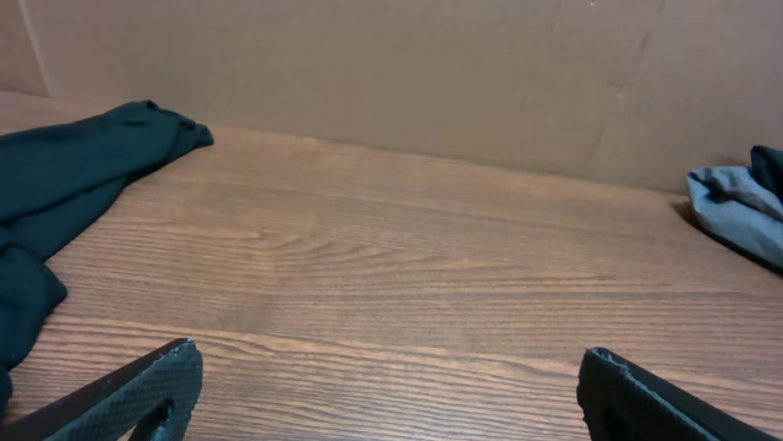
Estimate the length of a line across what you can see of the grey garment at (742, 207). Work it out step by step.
Physical size ≈ 8.9 cm
Edges: (726, 239), (756, 181)
Size in pixels = √((756 − 726)² + (239 − 181)²) = 65 px
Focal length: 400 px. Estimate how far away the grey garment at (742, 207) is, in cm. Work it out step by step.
Distance = focal length × physical size ÷ size in pixels = 400 × 8.9 ÷ 65 = 54.8 cm
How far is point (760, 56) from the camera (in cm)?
57.2
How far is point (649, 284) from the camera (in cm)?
42.9
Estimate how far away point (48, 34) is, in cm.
51.3
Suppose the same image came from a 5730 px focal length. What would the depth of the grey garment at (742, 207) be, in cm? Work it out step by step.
Distance = focal length × physical size ÷ size in pixels = 5730 × 8.9 ÷ 65 = 784.6 cm
